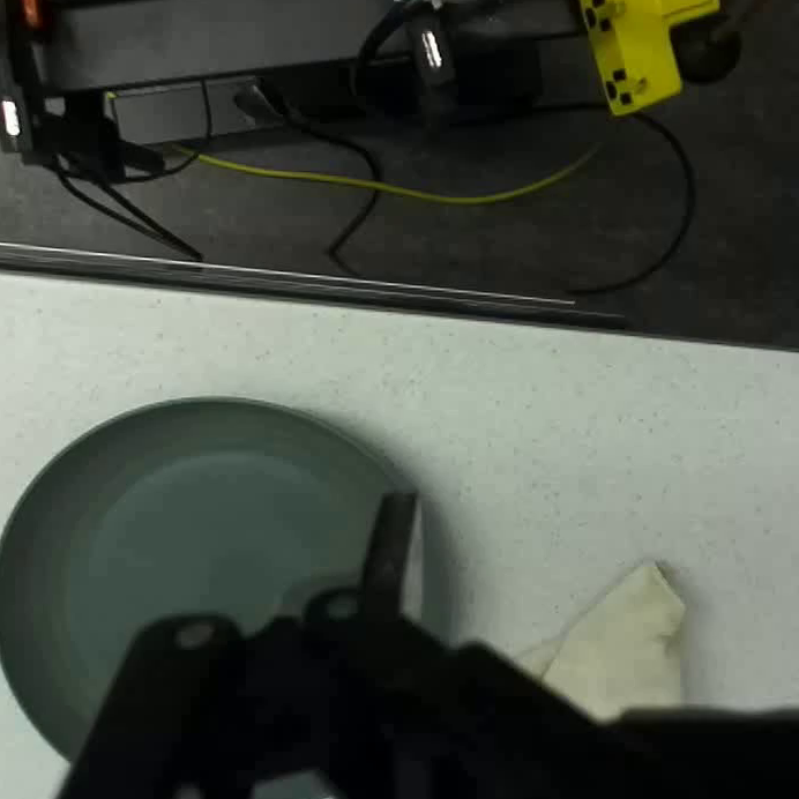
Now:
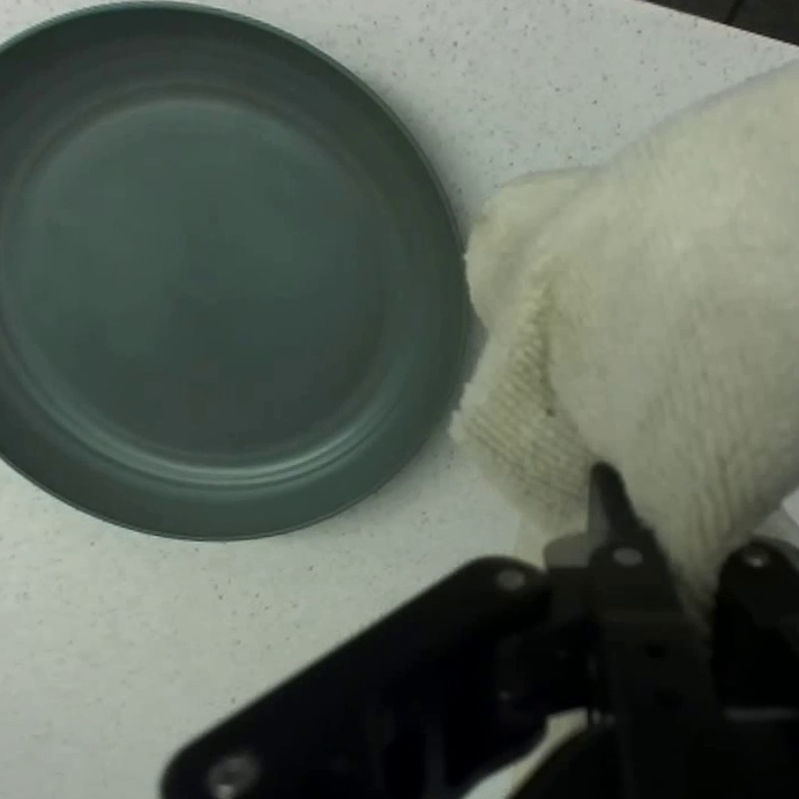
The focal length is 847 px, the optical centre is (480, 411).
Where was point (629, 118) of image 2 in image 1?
[559, 414]
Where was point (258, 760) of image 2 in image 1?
on the gripper
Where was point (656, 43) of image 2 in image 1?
[569, 357]
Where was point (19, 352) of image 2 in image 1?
[86, 668]
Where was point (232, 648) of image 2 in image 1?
out of view
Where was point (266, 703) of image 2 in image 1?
on the gripper
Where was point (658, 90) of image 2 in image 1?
[578, 390]
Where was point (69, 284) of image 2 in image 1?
[125, 607]
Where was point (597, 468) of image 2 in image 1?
moved
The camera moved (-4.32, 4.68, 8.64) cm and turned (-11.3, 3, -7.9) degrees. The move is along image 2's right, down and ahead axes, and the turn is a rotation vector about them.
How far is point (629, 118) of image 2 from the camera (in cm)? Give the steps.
Match in image 1: (559, 414)
Lens distortion: small
With the camera's turn undone = (559, 414) rotated by (11.3, -3, 7.9) degrees = (526, 254)
Shift in y = 254 - 118 = 136 px
Pixels from centre = 254 - 411 = -157 px
Depth = (focal length * move down - pixels from centre * move ahead) / shift = (847 * 4.68 - (-157) * 8.64) / 136 = (3963.96 - (-1356.48)) / 136 = 5320.44 / 136 = 39.1 cm
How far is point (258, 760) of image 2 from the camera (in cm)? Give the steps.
Match in image 1: it moves with the camera, so can't triangulate
Depth by eye ~ 8.7 cm
